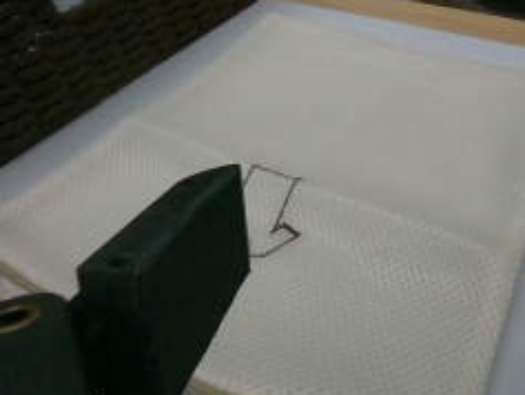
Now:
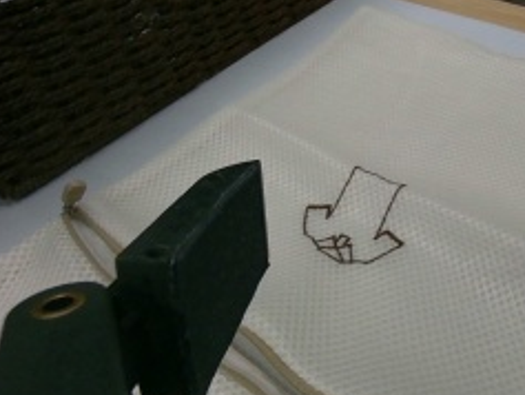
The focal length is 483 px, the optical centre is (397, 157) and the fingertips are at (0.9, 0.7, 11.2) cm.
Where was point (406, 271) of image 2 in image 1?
[300, 260]
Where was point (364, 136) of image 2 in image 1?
[265, 136]
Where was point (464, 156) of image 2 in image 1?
[362, 147]
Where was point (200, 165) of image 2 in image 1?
[97, 178]
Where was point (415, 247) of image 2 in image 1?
[310, 236]
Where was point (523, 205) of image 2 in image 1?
[417, 187]
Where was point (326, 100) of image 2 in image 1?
[229, 106]
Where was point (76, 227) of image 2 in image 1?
out of view
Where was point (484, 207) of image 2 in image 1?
[378, 193]
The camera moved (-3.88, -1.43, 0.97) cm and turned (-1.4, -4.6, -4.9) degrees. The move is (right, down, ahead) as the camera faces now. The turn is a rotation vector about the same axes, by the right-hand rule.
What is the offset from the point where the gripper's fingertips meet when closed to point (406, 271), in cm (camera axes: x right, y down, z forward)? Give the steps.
In image 1: (300, 260)
Lens distortion: small
With the camera's turn undone = (300, 260) rotated by (1.4, 4.6, 4.9) degrees = (332, 240)
Parallax in x = 332 − 406 = -74 px
Pixels from centre = 332 − 397 = -65 px
Depth = (focal length × move right − pixels from centre × move ahead) ÷ parallax = (483 × (-3.88) − (-65) × 0.97) ÷ (-74) = (-1874.04 − (-63.05)) ÷ (-74) = -1810.99 ÷ (-74) = 24.5 cm
Right of the camera = (x − centre x) × depth ÷ focal length = (406 − 397) × 24.5 ÷ 483 = 0.5 cm
Down from the camera = (y − centre y) × depth ÷ focal length = (271 − 157) × 24.5 ÷ 483 = 5.8 cm
Offset = (right, down, depth) − fingertips = (0.5, 5.8, 24.5) − (0.9, 0.7, 11.2) = (-0.4, 5.1, 13.3) cm
Between the fingers? no
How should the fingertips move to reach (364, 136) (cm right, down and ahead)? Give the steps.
In image 1: (265, 136)
Lens distortion: small
With the camera's turn undone = (265, 136) rotated by (1.4, 4.6, 4.9) degrees = (308, 115)
Parallax in x = 308 − 364 = -56 px
Pixels from centre = 308 − 397 = -89 px
Depth = (focal length × move right − pixels from centre × move ahead) ÷ parallax = (483 × (-3.88) − (-89) × 0.97) ÷ (-56) = (-1874.04 − (-86.33)) ÷ (-56) = -1787.71 ÷ (-56) = 31.9 cm
Right of the camera = (x − centre x) × depth ÷ focal length = (364 − 397) × 31.9 ÷ 483 = -2.2 cm
Down from the camera = (y − centre y) × depth ÷ focal length = (136 − 157) × 31.9 ÷ 483 = -1.4 cm
Offset = (right, down, depth) − fingertips = (-2.2, -1.4, 31.9) − (0.9, 0.7, 11.2) = (-3.1, -2.1, 20.7) cm
Between the fingers? no
